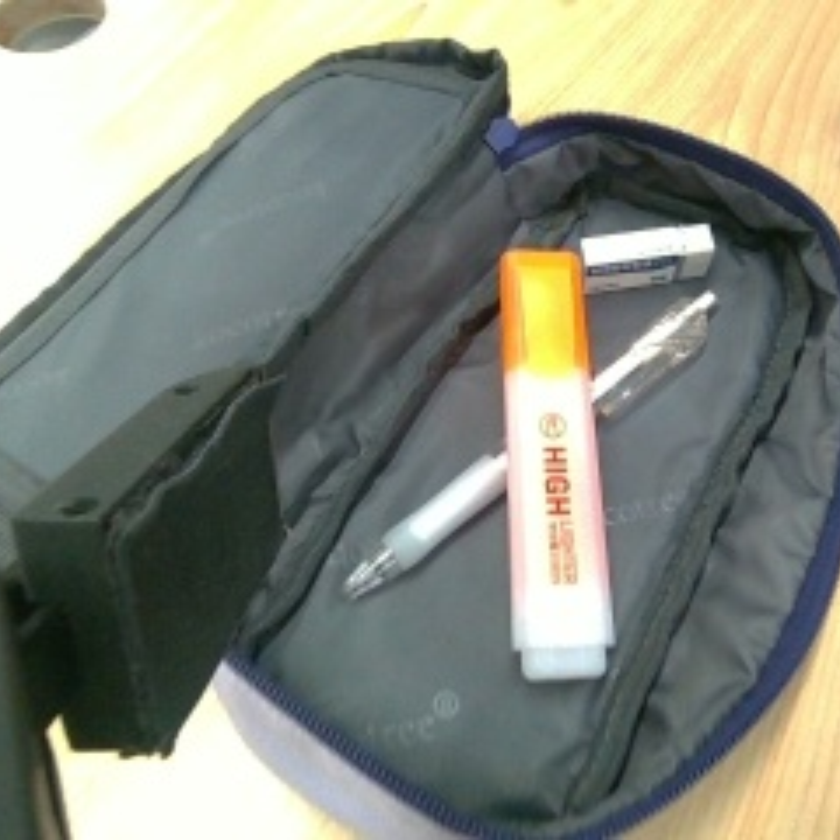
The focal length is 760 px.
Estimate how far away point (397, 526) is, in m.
0.21
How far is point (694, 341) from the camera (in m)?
0.24
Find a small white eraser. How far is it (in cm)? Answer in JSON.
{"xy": [663, 253], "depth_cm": 24.3}
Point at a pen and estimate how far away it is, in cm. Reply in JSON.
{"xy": [670, 341], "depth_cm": 24.0}
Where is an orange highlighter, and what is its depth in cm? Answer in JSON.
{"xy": [558, 537], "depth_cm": 19.5}
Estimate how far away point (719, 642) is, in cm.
19.2
